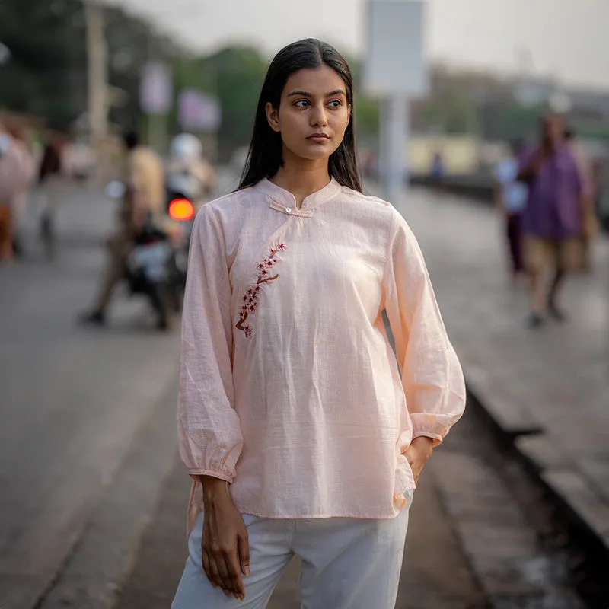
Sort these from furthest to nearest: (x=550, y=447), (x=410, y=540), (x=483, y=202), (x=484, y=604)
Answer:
(x=483, y=202), (x=550, y=447), (x=410, y=540), (x=484, y=604)

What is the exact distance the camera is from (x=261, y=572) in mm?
2189

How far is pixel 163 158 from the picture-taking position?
2559 inches

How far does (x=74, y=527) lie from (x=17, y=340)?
15.6ft

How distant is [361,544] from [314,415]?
11.6 inches

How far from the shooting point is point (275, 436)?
214 cm

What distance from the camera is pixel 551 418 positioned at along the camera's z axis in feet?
21.6

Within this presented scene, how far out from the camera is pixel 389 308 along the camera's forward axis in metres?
2.31

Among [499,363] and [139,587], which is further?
[499,363]

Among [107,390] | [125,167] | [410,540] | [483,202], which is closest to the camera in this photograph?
[410,540]

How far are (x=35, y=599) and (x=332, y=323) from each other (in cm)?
222

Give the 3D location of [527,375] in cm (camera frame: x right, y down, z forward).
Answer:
(165, 53, 786)

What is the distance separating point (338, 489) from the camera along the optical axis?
2162mm

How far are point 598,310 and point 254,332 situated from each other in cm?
988

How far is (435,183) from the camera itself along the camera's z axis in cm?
5000

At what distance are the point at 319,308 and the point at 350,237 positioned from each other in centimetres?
18

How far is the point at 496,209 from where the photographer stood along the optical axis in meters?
34.1

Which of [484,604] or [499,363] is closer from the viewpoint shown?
[484,604]

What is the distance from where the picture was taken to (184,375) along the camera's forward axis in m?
2.18

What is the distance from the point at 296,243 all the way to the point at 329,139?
0.24 meters

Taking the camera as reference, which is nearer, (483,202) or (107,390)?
(107,390)

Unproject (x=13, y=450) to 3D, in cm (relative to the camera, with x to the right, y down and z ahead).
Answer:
(-160, 80, 582)

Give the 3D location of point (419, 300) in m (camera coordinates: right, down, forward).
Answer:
(0.25, -0.01, 2.27)
